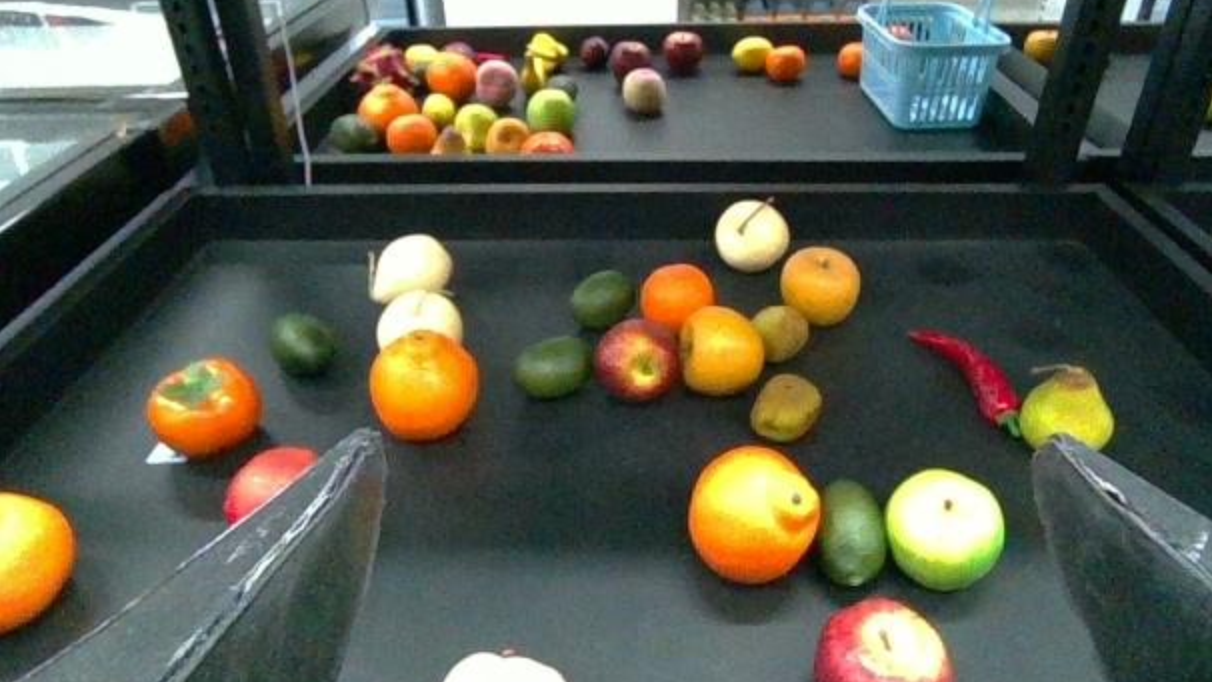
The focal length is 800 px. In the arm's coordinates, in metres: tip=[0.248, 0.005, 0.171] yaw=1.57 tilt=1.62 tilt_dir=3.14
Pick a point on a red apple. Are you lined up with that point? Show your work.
Red apple: pixel (883, 671)
Spot straight below the gripper: below the picture
Gap right in the picture ≈ 0.126 m
Gap up in the picture ≈ 0.231 m
Picture right, in the arm's axes = (cos(yaw), sin(yaw)) = (cos(1.57), sin(1.57)) = (0.001, 1.000)
Picture up, in the arm's axes = (-sin(yaw), cos(yaw)) = (-1.000, 0.001)
Move = gap right × picture right + gap up × picture up = 0.126 × (0.001, 1.000) + 0.231 × (-1.000, 0.001) = (-0.231, 0.126) m
Target = tip + move = (0.248, 0.005) + (-0.231, 0.126) = (0.017, 0.131) m
Length of the move = √((-0.231)² + 0.126²) = 0.263 m
Lined up (within 0.02 m)? 0.263 ≥ 0.02, so no
